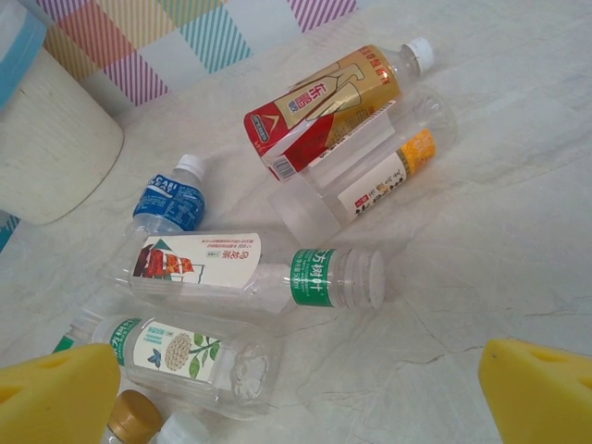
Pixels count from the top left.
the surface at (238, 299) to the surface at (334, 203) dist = 9.9 cm.
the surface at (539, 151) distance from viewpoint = 26.7 cm.
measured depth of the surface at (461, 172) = 28.7 cm.
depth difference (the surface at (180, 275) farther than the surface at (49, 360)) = 19.3 cm.
